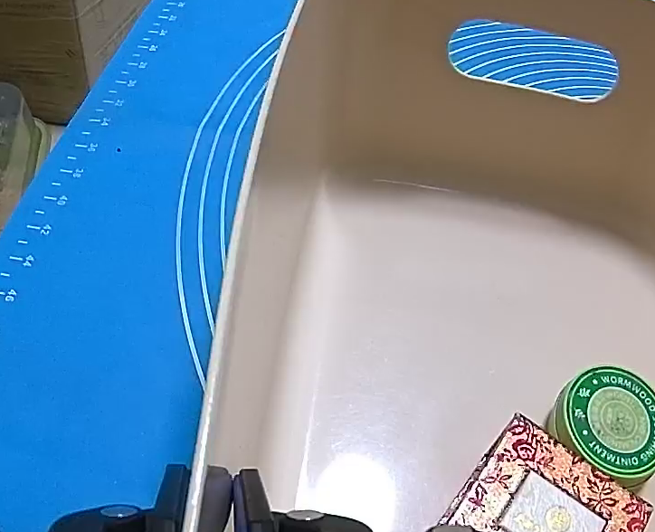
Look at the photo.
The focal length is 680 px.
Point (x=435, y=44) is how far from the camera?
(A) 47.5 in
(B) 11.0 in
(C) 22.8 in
(B)
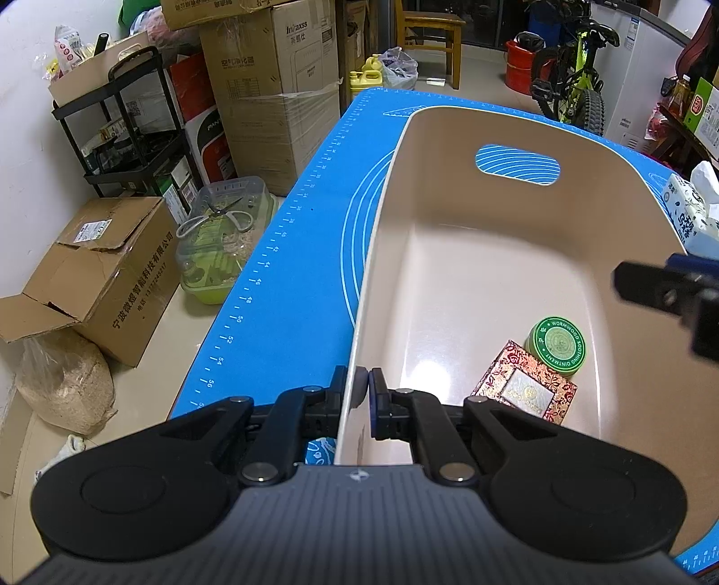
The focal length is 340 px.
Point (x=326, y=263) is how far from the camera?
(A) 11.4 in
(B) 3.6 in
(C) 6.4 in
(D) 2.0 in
(A)
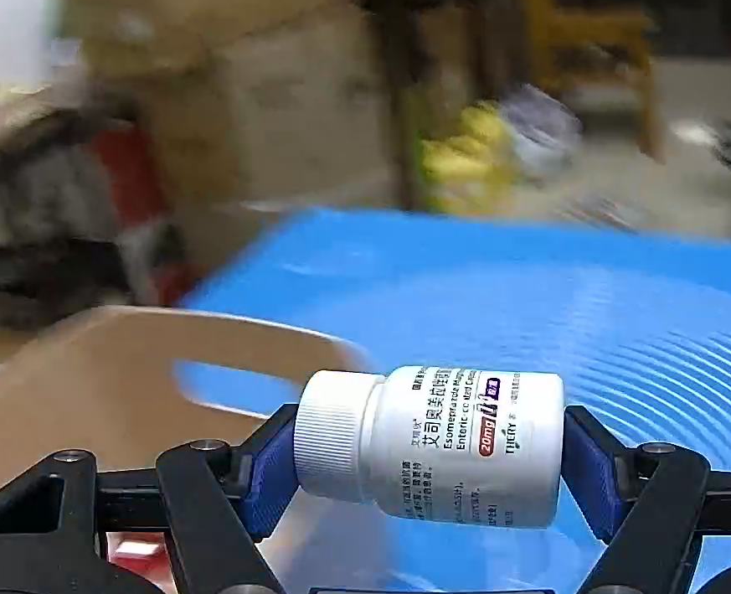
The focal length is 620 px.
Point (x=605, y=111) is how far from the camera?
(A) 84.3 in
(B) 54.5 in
(A)
